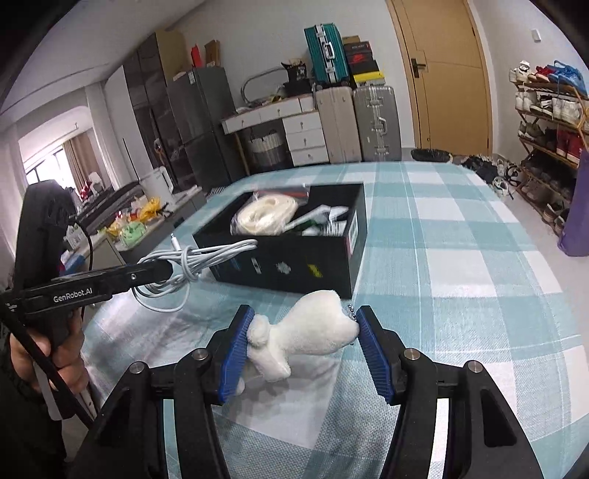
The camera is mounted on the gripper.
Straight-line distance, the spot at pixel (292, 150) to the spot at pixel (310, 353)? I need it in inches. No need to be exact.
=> 82 inches
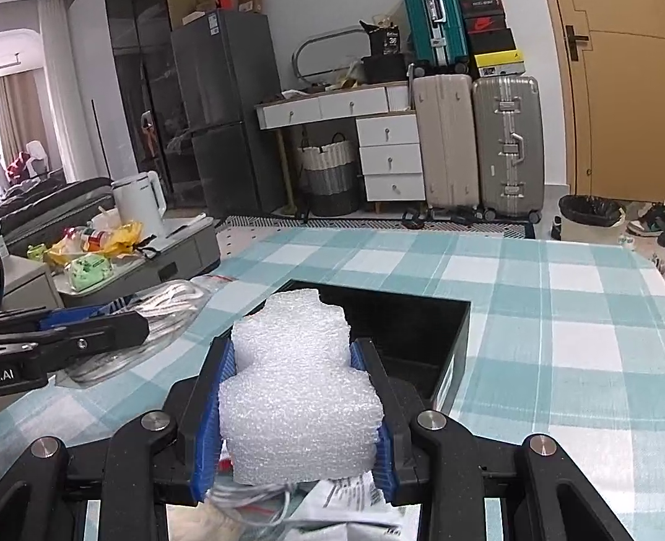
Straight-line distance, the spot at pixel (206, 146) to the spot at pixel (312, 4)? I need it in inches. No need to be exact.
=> 49 inches
